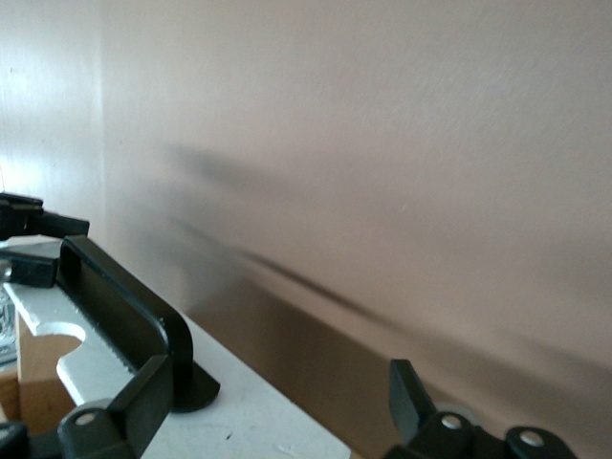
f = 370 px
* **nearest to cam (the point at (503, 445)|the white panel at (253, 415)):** The point at (503, 445)
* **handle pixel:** (124, 312)
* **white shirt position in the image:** White shirt not visible
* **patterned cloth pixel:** Not in the image
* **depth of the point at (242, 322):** 38.4 cm
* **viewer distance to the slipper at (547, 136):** Not in view
